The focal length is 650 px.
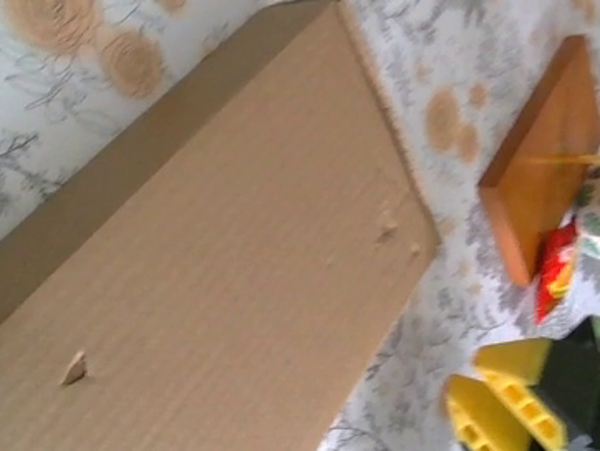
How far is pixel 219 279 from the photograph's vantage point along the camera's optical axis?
255mm

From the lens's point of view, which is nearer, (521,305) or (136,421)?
(136,421)

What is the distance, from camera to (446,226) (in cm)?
48.6

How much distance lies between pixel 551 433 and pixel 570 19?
1.462ft

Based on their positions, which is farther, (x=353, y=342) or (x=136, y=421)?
(x=353, y=342)

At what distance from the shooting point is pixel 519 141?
53.3 cm

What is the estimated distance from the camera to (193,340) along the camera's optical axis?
9.71 inches

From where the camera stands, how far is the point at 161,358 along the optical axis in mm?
237

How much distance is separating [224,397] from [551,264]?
0.395 meters

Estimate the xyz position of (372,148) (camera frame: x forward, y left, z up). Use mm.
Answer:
(322, -36, 38)

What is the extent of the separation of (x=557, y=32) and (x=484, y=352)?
14.98 inches

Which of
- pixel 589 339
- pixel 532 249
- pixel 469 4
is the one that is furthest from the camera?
pixel 532 249

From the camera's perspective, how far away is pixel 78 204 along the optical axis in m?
0.240

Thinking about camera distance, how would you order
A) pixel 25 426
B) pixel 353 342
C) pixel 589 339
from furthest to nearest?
pixel 589 339 > pixel 353 342 > pixel 25 426

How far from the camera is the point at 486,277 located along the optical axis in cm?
54.3

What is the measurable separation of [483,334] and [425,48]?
0.807ft

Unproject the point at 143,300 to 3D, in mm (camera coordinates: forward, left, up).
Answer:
(230, 56, -27)

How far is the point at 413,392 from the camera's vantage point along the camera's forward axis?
47.4 centimetres

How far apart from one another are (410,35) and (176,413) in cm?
29.8

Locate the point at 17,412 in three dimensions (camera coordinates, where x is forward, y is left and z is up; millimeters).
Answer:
(199, 89, -59)

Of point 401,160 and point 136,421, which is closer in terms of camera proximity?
point 136,421

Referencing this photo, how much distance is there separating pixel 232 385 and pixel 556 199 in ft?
1.407

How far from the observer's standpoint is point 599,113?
64.9 centimetres
